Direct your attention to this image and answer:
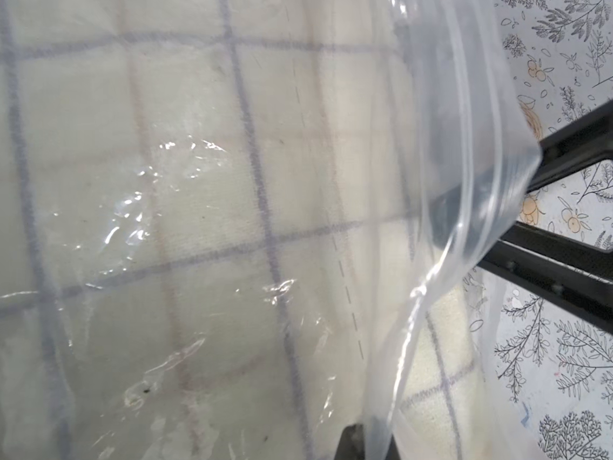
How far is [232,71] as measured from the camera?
132 mm

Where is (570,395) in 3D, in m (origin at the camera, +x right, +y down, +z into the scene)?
(0.158, 0.093, 0.197)

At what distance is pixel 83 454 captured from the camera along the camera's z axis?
12.5 cm

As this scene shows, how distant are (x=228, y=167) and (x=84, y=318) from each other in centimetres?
6.5

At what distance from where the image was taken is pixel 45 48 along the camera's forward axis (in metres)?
0.135

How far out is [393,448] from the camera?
80 millimetres

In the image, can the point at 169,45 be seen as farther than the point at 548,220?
No

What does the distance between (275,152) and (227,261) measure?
0.041 meters

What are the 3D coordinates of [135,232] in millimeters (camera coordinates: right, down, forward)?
(-53, 1, 127)

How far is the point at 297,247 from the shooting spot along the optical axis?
0.138m

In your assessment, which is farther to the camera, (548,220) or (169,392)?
(548,220)

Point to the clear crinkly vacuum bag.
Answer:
(464, 89)

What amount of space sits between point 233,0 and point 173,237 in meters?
0.088

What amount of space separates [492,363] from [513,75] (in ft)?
0.617

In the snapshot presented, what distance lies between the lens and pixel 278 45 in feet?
0.471

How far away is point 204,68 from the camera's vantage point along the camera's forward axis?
0.127m

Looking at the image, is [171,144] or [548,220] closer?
[171,144]

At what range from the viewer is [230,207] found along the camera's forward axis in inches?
4.91
